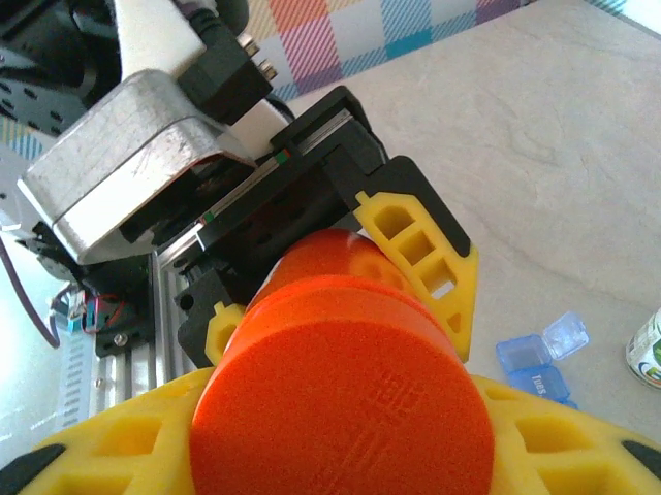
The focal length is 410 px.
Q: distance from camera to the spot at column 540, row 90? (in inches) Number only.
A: 21.4
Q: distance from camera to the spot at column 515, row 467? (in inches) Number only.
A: 2.2
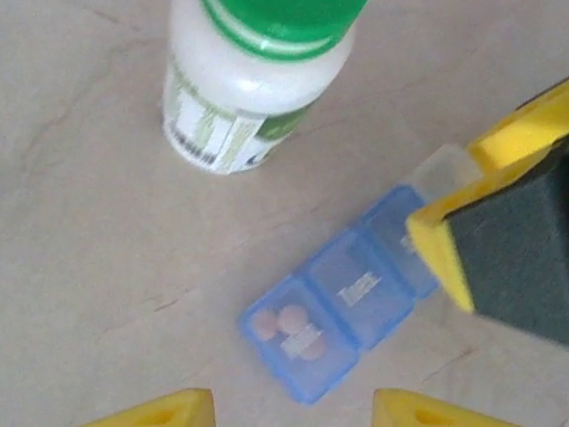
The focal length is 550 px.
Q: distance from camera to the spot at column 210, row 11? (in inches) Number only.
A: 5.0
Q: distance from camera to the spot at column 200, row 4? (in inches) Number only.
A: 5.1
